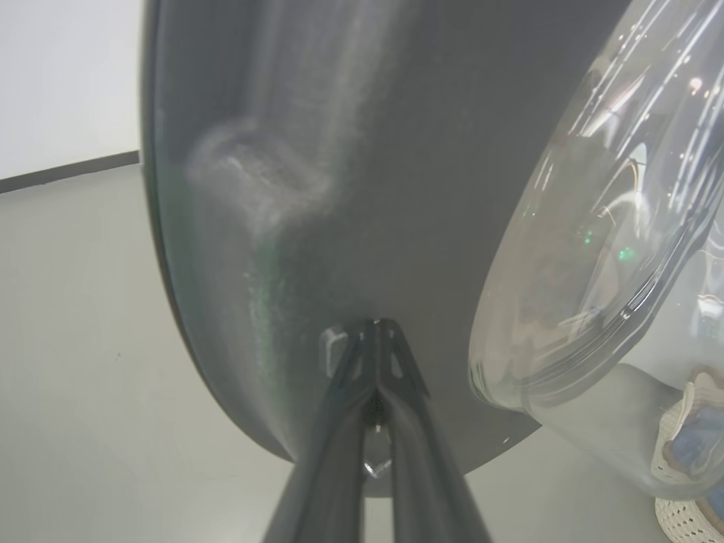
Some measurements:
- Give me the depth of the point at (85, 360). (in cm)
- The depth is 72.3 centimetres.
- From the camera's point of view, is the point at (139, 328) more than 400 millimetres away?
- yes
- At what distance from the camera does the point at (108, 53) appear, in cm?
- Roughly 109.4 centimetres from the viewpoint.
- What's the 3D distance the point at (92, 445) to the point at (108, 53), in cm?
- Best guess: 108.4 centimetres.
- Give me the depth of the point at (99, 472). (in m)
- Close to 0.574 metres.
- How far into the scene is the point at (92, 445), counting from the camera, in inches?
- 23.8 inches or so.
